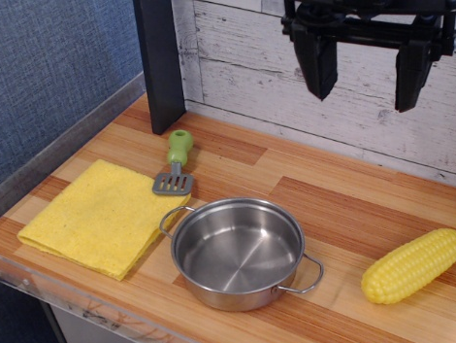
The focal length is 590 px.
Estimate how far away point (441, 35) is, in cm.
31.1
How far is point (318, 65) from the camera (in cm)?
35.0
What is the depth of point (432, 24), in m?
0.31
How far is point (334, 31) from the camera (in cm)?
33.6
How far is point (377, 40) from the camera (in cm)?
32.8
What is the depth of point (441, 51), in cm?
31.6
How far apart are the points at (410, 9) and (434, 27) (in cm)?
2.0
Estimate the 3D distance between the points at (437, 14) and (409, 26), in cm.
2.5
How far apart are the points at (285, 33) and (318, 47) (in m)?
0.02
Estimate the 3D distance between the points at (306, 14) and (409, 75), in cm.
6.8
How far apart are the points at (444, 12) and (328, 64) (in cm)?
8.6
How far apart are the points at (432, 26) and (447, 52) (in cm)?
1.7
